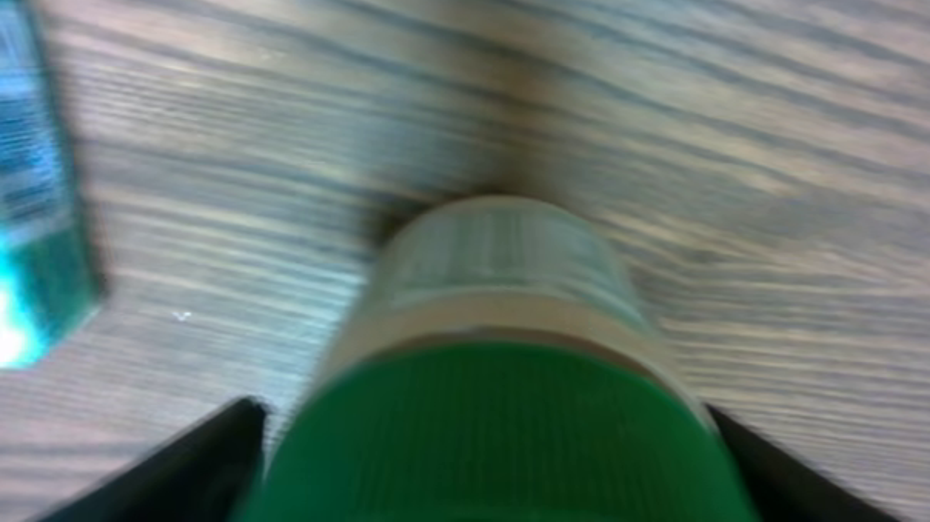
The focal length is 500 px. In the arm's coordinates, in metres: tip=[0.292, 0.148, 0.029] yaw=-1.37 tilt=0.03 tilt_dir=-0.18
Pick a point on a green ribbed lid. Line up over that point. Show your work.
Green ribbed lid: at (470, 430)
Where the gripper would land: (486, 322)
Gap right in the picture ≈ -0.001 m
Gap up in the picture ≈ 0.028 m (measured in the arm's xy plane; from this camera angle, the point appears below the landing spot)
Picture right, in the arm's axes = (cos(yaw), sin(yaw)) = (cos(-1.37), sin(-1.37)) = (0.199, -0.980)
Picture up, in the arm's axes = (-sin(yaw), cos(yaw)) = (0.980, 0.199)
Move = gap right × picture right + gap up × picture up = -0.001 × (0.199, -0.980) + 0.028 × (0.980, 0.199) = (0.027, 0.007) m
Target = tip + move = (0.292, 0.148) + (0.027, 0.007) = (0.319, 0.155) m
Length of the move = √(0.027² + 0.007²) = 0.028 m
Lined up already (within 0.02 m)? 0.028 ≥ 0.02, so no
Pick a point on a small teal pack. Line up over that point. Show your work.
Small teal pack: at (50, 285)
Where the gripper would land: (486, 322)
Gap right in the picture ≈ -0.098 m
Gap up in the picture ≈ 0.016 m
Picture right, in the arm's axes = (cos(yaw), sin(yaw)) = (cos(-1.37), sin(-1.37)) = (0.199, -0.980)
Picture up, in the arm's axes = (-sin(yaw), cos(yaw)) = (0.980, 0.199)
Move = gap right × picture right + gap up × picture up = -0.098 × (0.199, -0.980) + 0.016 × (0.980, 0.199) = (-0.004, 0.099) m
Target = tip + move = (0.292, 0.148) + (-0.004, 0.099) = (0.288, 0.247) m
Length of the move = √((-0.004)² + 0.099²) = 0.099 m
Lined up already (within 0.02 m)? 0.099 ≥ 0.02, so no
